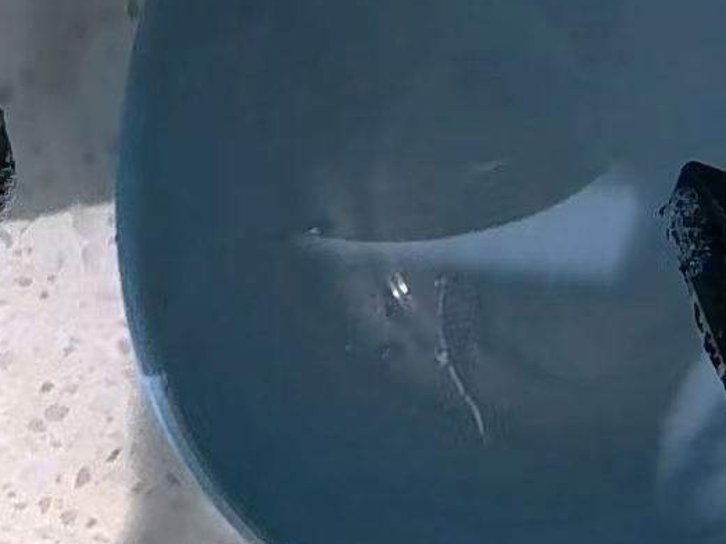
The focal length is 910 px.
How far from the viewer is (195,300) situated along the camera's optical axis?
123 millimetres

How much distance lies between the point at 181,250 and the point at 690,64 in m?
0.083

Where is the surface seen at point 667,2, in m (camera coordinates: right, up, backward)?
(0.044, 0.040, -0.134)

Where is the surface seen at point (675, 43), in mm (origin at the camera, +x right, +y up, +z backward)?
(46, 35, -139)

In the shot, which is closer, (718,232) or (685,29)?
(718,232)

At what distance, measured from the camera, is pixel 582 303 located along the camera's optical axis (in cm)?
16.0

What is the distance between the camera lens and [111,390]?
0.449 feet

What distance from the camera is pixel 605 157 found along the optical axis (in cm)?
14.6

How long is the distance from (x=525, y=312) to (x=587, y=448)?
3.5 centimetres

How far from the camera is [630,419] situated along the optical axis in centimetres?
17.6

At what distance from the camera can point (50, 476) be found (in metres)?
0.141

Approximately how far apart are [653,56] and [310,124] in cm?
5.5

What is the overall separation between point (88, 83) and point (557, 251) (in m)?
0.081

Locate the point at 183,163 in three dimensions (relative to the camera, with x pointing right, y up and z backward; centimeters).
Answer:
(-2.3, 1.4, -11.3)

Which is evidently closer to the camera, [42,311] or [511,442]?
[42,311]

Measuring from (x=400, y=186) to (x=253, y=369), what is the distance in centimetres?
3.5

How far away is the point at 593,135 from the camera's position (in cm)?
14.2

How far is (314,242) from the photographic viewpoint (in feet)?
0.429

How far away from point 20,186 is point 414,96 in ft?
0.180

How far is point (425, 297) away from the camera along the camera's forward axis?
14.6 centimetres

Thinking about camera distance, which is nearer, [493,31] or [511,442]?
[493,31]
